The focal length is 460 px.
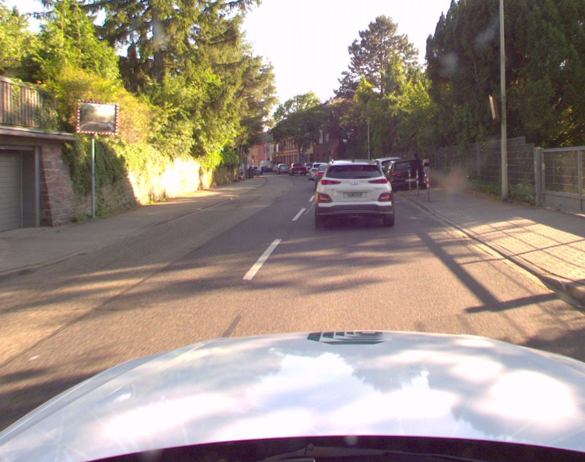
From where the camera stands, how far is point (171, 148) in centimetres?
2238

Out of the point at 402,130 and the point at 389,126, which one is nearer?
the point at 402,130

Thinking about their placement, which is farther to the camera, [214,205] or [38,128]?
[214,205]

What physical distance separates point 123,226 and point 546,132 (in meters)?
12.7

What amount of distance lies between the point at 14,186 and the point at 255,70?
3721 centimetres

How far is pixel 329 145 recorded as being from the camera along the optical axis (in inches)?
2896

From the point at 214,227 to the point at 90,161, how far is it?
16.7 feet

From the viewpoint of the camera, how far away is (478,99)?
1551 cm

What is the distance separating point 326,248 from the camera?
8158mm

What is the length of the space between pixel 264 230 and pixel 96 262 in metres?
3.53

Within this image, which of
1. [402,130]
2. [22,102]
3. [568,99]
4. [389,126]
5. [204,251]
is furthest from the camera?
[389,126]

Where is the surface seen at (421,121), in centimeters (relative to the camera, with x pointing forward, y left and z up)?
(2594, -768, 634)

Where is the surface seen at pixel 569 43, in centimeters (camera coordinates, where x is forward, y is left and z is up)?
(1267, -854, 560)

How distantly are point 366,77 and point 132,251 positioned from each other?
41625 mm

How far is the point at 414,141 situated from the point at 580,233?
2529cm

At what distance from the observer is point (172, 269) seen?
7.23 m

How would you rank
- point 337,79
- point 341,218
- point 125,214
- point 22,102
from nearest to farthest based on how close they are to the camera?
point 341,218 < point 22,102 < point 125,214 < point 337,79

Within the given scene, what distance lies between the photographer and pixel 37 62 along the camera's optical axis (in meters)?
16.5

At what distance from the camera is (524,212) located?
10975 millimetres

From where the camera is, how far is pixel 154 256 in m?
8.44

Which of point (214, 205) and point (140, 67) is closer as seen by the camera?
point (214, 205)

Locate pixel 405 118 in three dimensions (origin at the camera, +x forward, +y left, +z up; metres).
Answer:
(29.80, -7.70, 7.49)

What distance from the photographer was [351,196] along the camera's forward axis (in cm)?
976
